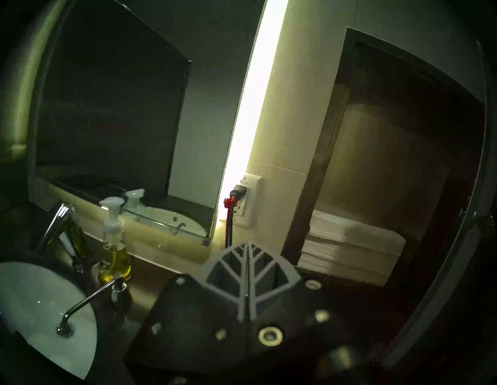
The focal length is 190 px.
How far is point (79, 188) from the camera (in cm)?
41.1
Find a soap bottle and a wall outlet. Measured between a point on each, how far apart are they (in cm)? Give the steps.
Soap bottle: at (116, 258), depth ~ 38.4 cm
Wall outlet: at (244, 210), depth ~ 40.9 cm
Offset in the image plane ~ 30.5 cm
Depth offset = 40.9 - 38.4 = 2.5 cm
Total distance = sqrt(offset in the image plane**2 + depth offset**2) = sqrt(30.5**2 + 2.5**2) = 30.6 cm
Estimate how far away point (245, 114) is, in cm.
36.7
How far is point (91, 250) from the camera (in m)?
0.41
